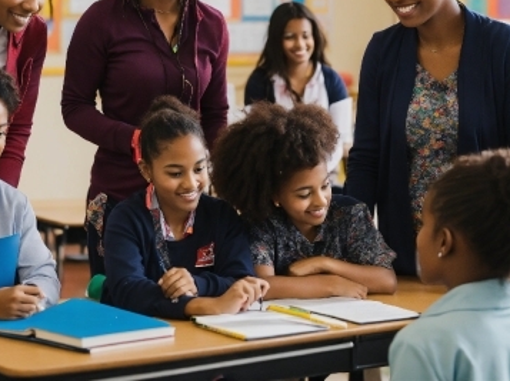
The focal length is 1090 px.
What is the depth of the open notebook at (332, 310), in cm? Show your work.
Edges: (265, 301), (417, 317)
Physical size: about 31.9 cm
Apparent size = sqrt((417 - 265)^2 + (317 - 301)^2) = 153 px
Distance = focal length * physical size / apparent size = 1090 * 31.9 / 153 = 227.3 cm
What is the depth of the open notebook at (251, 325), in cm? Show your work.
Edges: (198, 325), (324, 326)
Physical size: about 24.0 cm
Apparent size = sqrt((324 - 198)^2 + (326 - 325)^2) = 126 px
Distance = focal length * physical size / apparent size = 1090 * 24.0 / 126 = 207.6 cm
